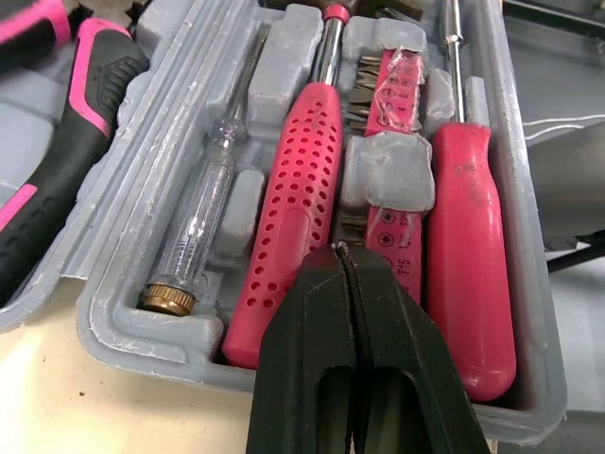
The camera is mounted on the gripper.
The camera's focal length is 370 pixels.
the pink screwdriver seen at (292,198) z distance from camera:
10.8 cm
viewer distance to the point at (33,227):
9.6 cm
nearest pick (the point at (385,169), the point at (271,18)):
the point at (385,169)
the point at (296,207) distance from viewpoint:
10.6 cm
